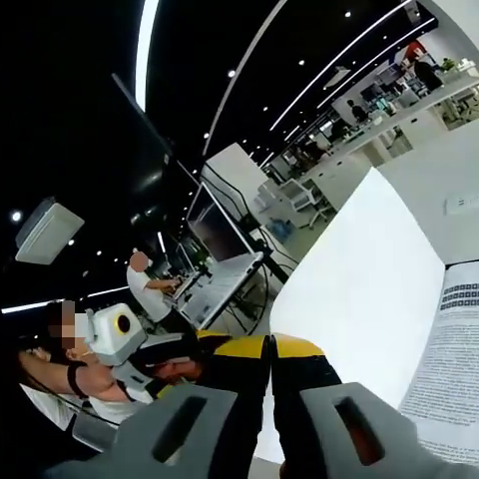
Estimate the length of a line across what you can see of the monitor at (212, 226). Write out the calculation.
Physical size ≈ 22.0 cm
Opposite edges: (193, 200), (235, 256)
Size in pixels = √((235 − 193)² + (256 − 200)²) = 70 px
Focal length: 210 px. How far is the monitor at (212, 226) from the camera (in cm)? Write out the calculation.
Distance from the camera = focal length × physical size ÷ size in pixels = 210 × 22.0 ÷ 70 = 66.0 cm
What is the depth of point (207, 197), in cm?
53.4
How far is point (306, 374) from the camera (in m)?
0.070
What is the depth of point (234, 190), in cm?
424.4
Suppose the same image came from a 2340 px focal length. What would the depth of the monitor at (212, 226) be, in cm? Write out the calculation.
Distance from the camera = focal length × physical size ÷ size in pixels = 2340 × 22.0 ÷ 70 = 735.4 cm
